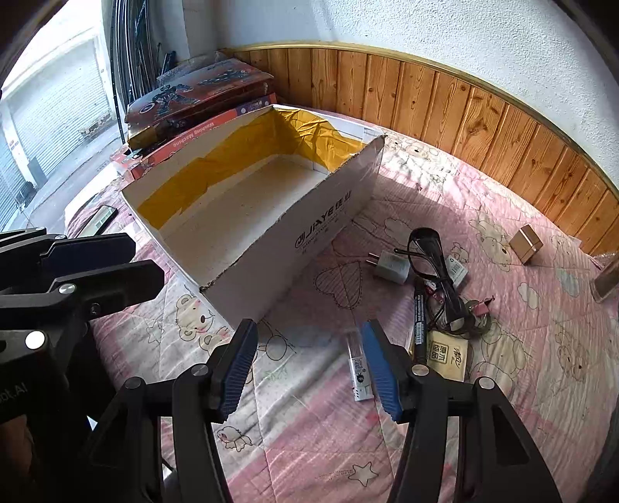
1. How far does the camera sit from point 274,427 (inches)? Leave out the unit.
7.6
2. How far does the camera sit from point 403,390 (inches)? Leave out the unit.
2.7
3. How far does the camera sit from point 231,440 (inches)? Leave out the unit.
7.2
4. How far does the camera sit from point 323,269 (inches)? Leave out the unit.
12.0
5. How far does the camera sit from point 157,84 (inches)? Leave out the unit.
22.1
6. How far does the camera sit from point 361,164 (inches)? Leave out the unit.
10.6
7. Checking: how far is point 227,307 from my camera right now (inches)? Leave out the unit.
7.4
